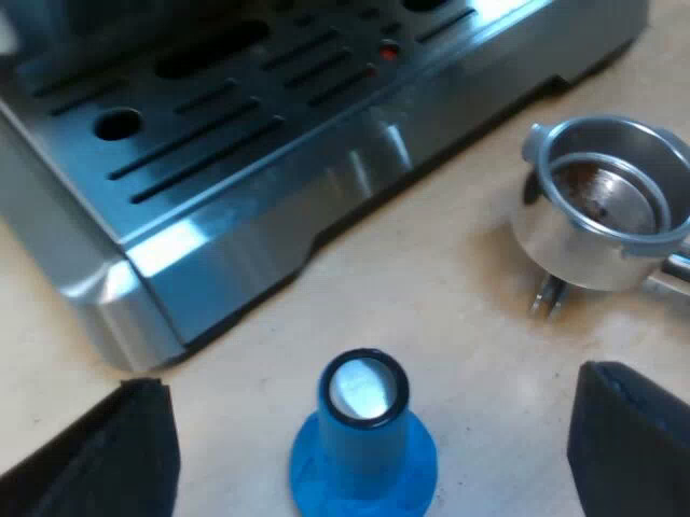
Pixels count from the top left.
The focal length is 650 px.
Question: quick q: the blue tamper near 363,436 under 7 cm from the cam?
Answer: no

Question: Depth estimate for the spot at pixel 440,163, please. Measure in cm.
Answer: 32.1

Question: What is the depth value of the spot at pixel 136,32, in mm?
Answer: 294

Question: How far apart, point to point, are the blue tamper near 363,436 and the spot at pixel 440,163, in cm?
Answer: 18.4

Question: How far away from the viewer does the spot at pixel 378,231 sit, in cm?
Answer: 29.6

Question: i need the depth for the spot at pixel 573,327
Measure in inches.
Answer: 10.4

